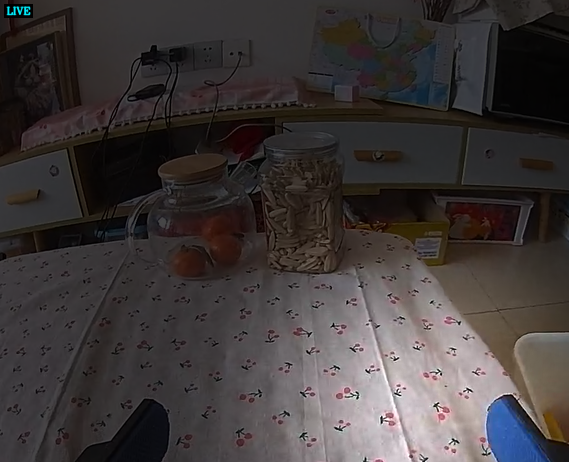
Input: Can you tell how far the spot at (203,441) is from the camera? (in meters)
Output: 0.267m
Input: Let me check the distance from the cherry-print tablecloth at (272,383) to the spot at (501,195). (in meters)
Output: 1.055m
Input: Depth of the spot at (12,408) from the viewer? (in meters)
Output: 0.289m
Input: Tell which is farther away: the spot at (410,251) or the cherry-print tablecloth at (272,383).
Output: the spot at (410,251)
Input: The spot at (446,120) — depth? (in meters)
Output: 0.955m
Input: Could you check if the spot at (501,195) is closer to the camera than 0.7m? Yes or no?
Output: no
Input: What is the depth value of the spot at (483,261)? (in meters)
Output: 1.049m
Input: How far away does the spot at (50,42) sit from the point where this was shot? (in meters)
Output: 1.021m
